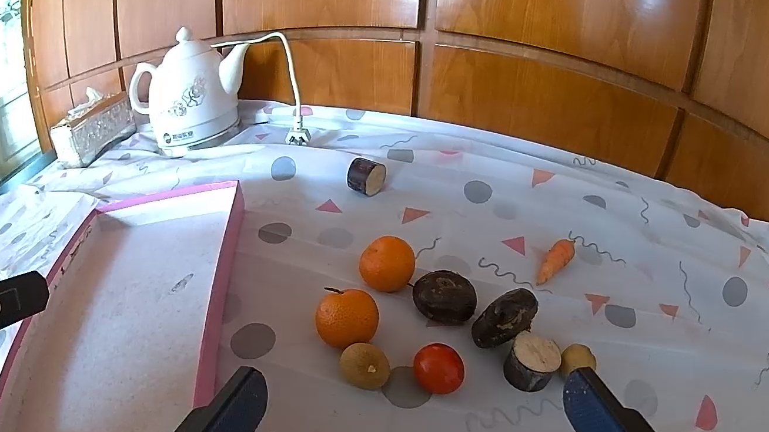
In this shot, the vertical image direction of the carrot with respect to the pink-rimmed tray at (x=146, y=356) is up.
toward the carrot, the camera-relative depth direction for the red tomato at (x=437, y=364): farther
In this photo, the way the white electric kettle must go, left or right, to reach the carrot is right.
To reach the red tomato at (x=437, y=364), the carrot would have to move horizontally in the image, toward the left.
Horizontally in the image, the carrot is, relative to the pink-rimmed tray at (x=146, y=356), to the right.
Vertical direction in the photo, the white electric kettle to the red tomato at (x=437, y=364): down.
